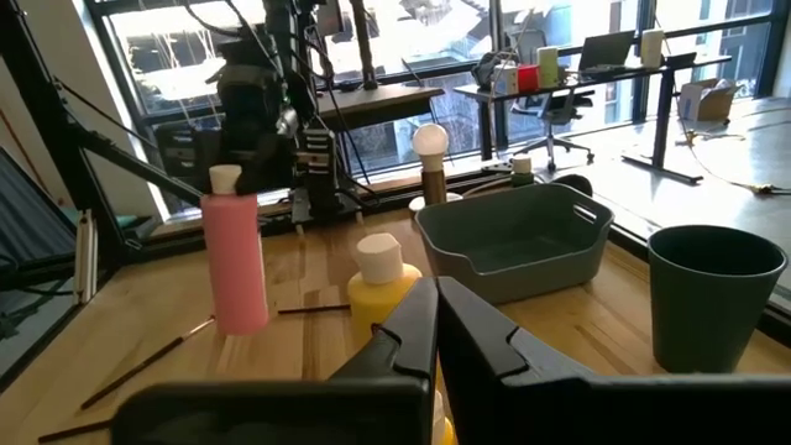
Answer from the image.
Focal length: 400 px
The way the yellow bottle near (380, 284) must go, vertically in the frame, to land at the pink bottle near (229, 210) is up.
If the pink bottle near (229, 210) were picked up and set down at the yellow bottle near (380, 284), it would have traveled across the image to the right.
